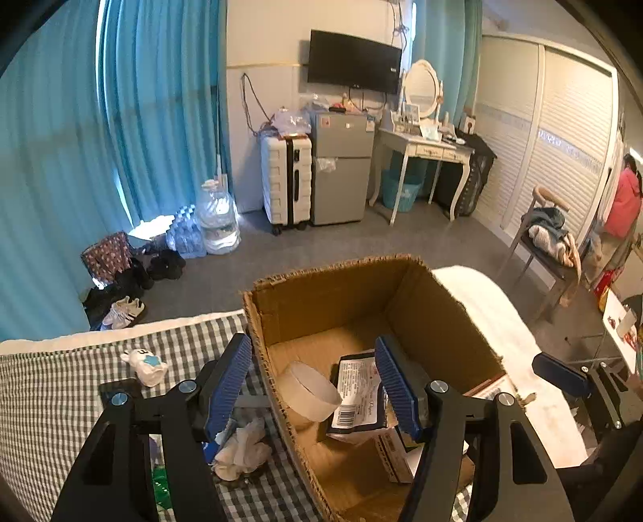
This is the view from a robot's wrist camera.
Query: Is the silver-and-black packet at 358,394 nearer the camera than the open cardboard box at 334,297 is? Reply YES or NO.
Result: YES.
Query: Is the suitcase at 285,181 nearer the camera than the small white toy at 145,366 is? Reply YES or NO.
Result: NO.
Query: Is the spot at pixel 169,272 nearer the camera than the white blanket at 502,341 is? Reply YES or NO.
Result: NO.
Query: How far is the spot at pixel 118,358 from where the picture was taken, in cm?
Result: 31.2cm.
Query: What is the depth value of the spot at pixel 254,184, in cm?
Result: 176.6cm.
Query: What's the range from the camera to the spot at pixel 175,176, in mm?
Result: 1564mm.
